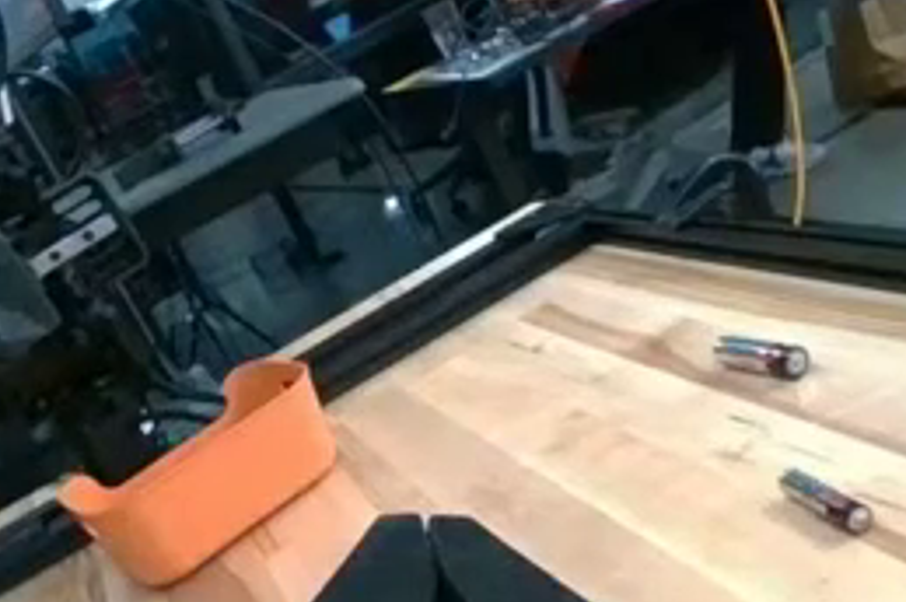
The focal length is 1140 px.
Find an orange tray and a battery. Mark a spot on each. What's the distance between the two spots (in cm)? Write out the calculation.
Orange tray: pixel (162, 519), depth ≈ 62.1 cm
Battery: pixel (816, 495), depth ≈ 41.6 cm
Gap in the image plane ≈ 27.3 cm
Depth gap = 62.1 − 41.6 = 20.5 cm
Distance = √(gap in the image plane² + depth gap²) = √(27.3² + 20.5²) = 34.1 cm
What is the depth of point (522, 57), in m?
2.406
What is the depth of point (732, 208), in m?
0.712
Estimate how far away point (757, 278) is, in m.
0.623
